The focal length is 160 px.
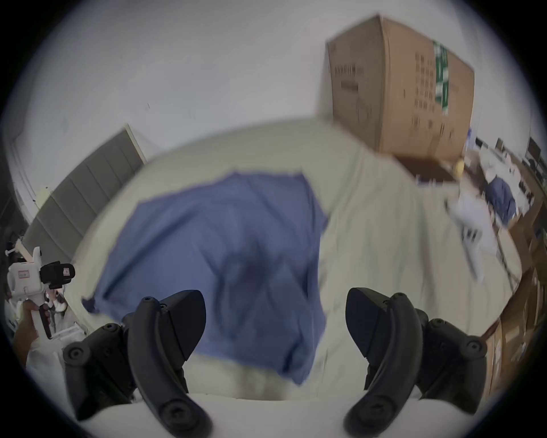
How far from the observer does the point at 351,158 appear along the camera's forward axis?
428mm

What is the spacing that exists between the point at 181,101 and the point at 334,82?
0.953m

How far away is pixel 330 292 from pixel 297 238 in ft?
0.333

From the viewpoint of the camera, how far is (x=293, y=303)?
191mm

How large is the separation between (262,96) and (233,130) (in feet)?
0.936

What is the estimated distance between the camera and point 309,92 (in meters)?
0.775

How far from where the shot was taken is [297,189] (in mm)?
350

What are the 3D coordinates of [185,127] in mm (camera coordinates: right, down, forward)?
(-615, -643, 912)

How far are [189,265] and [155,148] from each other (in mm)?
1274

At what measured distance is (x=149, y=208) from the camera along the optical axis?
414 millimetres

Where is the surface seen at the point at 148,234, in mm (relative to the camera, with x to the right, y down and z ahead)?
(-297, 36, 310)

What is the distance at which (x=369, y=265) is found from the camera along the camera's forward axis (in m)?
0.211

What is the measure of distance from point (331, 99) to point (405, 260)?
1020 millimetres

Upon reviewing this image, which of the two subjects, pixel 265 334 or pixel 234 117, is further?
pixel 234 117

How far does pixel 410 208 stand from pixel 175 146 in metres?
1.371

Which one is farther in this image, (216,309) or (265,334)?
(216,309)

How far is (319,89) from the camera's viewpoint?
759 millimetres

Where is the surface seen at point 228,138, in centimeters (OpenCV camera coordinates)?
(-23.9, -43.7, 78.3)

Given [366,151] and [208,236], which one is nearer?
[208,236]

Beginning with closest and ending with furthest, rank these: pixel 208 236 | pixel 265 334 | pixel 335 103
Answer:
1. pixel 265 334
2. pixel 208 236
3. pixel 335 103

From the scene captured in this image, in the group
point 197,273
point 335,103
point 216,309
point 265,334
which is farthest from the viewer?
point 335,103

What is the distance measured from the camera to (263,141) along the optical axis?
2.072 ft

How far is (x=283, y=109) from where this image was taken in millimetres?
865
